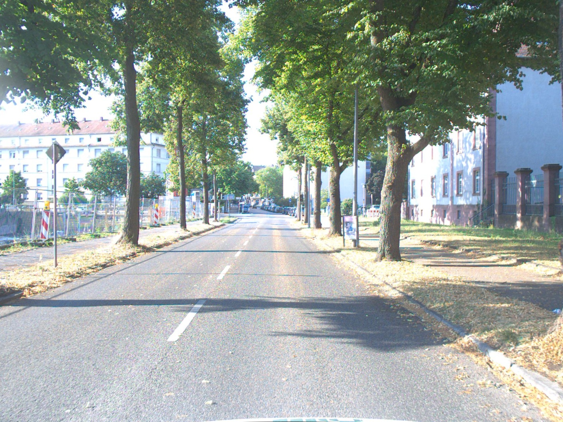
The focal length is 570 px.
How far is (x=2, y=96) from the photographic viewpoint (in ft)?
33.2

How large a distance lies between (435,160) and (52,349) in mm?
49921

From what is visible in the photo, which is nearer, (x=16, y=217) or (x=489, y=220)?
(x=16, y=217)

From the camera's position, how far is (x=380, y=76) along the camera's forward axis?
14.8m

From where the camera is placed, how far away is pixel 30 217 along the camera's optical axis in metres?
20.4

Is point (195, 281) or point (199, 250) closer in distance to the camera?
point (195, 281)

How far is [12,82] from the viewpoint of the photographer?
981cm

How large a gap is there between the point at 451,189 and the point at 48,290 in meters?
41.6

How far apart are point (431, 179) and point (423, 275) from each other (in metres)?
43.7

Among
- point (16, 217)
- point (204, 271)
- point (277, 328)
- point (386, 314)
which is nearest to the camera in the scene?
point (277, 328)

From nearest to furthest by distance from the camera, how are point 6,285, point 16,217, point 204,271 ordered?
point 6,285
point 204,271
point 16,217

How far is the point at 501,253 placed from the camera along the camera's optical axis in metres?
17.2

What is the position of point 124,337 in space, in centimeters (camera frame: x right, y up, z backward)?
(-192, -148, -699)

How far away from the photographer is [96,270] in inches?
593

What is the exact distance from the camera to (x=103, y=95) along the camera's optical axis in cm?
2541

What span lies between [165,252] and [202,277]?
884 cm

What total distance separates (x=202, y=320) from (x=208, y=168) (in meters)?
39.3

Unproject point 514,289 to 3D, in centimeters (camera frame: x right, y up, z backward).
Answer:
(432, -139, -1051)

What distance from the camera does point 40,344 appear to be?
22.2 feet

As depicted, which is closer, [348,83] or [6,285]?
[6,285]

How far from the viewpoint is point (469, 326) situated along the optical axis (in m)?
7.21

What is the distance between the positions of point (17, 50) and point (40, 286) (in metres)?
4.44

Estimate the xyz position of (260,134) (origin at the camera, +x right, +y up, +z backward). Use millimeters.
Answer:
(-1972, 6875, -53644)
